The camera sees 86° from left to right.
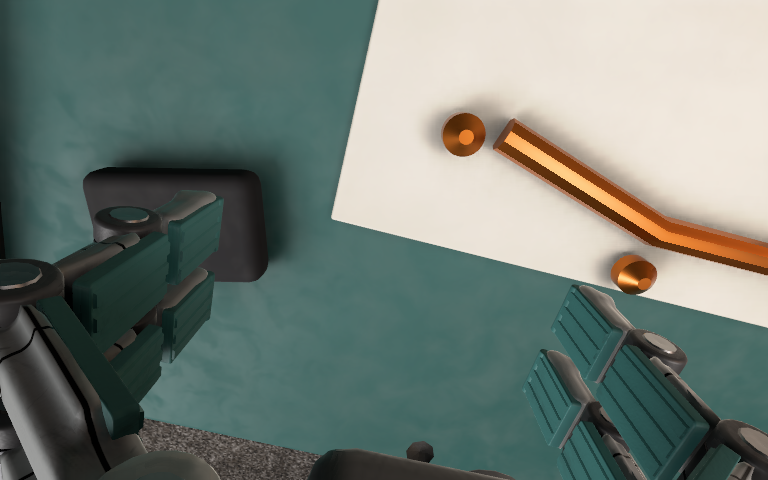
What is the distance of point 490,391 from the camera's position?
404 millimetres

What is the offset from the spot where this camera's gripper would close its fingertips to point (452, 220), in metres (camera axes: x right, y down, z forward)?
(0.055, -0.037, 0.188)

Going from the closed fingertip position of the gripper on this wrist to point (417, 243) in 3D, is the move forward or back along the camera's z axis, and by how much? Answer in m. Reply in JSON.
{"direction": "forward", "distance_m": 0.201}

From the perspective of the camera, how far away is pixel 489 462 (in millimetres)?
439

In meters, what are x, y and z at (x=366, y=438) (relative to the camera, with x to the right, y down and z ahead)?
(-0.018, 0.206, 0.431)

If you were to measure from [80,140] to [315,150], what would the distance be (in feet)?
0.605

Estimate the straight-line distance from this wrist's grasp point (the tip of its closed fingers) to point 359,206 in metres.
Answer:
0.193

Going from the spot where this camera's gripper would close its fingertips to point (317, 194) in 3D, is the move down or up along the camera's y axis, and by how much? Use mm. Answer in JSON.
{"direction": "up", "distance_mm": 58}

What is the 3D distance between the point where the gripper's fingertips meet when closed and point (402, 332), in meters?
0.243

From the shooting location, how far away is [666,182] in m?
0.320

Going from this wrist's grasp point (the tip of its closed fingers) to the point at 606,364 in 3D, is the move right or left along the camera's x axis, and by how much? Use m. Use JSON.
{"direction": "right", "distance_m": 0.066}

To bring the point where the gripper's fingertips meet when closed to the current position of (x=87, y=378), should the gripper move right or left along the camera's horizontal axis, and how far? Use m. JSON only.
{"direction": "left", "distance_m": 0.043}

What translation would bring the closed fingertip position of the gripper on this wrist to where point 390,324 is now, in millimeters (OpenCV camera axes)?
(5, 56, 231)

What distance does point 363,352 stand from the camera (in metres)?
0.392

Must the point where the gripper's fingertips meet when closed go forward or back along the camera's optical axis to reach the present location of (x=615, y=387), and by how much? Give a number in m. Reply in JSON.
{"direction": "back", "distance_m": 0.037}

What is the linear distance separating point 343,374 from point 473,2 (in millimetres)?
330

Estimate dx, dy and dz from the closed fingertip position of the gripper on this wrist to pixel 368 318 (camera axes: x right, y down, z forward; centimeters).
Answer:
(-1.5, 5.0, 22.9)

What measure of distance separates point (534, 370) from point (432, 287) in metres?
0.211

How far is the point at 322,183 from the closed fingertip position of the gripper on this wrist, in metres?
0.202

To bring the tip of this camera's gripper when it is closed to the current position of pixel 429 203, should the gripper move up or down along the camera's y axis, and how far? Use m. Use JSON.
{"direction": "up", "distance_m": 0.051}
